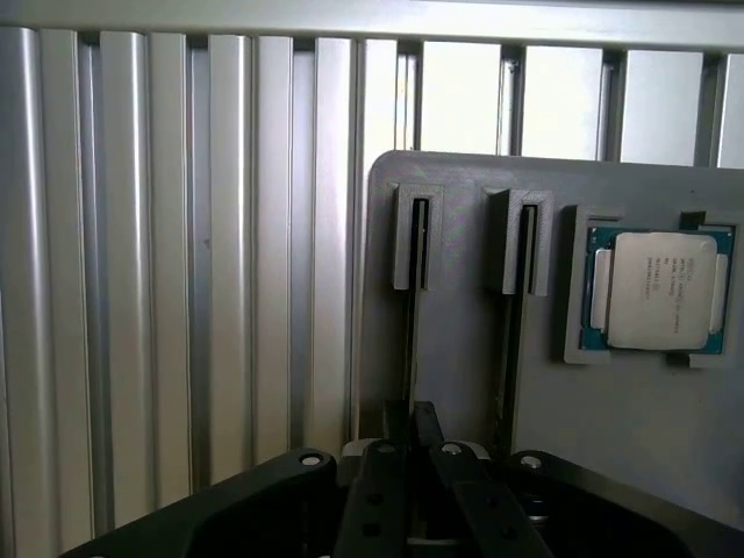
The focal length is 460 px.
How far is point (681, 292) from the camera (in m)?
0.16
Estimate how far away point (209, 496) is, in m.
0.09
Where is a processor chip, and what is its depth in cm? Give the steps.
Position in the image: (663, 281)
Opposite edges: (657, 349), (666, 232)
Apparent size = √((666 − 657)² + (349 − 232)²) = 117 px
Physical size ≈ 4.2 cm
Distance = focal length × physical size / apparent size = 460 × 4.2 / 117 = 16.5 cm
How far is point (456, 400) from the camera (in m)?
0.18
